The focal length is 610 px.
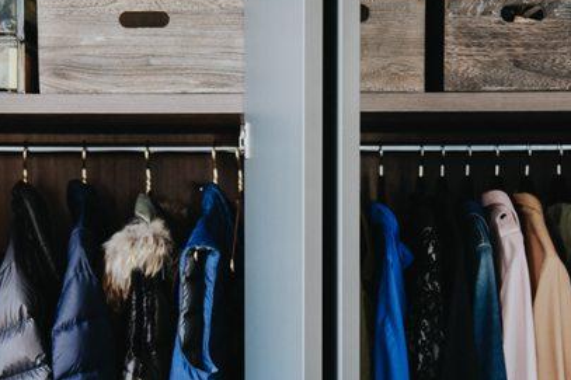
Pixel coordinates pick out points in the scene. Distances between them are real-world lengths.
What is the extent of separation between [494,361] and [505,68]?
53 centimetres

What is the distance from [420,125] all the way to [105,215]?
2.48 ft

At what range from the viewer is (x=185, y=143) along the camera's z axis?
145cm

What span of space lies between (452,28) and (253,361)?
70 cm

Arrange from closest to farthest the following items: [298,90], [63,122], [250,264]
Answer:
[298,90] < [250,264] < [63,122]

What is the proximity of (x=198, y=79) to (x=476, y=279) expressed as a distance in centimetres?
63

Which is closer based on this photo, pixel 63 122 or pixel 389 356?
pixel 389 356

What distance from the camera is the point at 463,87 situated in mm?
1165

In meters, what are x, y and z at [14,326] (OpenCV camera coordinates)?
(-0.48, 0.24, 1.05)

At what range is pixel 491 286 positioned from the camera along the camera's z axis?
42.5 inches

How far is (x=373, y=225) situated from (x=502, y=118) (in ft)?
1.21

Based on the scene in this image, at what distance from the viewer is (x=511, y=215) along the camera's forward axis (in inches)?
45.6

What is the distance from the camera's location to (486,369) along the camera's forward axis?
1.06 metres

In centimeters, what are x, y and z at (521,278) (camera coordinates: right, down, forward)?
(42, 16, 111)

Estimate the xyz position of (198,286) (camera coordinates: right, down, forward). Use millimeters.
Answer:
(-163, 182, 1133)

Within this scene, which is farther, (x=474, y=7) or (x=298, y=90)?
(x=474, y=7)

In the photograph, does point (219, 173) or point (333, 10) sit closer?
point (333, 10)

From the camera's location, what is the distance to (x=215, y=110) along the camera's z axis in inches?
45.1

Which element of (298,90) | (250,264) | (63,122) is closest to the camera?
(298,90)

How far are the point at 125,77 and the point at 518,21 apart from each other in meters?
0.74

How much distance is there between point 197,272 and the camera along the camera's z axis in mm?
1135

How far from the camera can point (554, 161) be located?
1.52 m

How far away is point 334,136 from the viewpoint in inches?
22.9
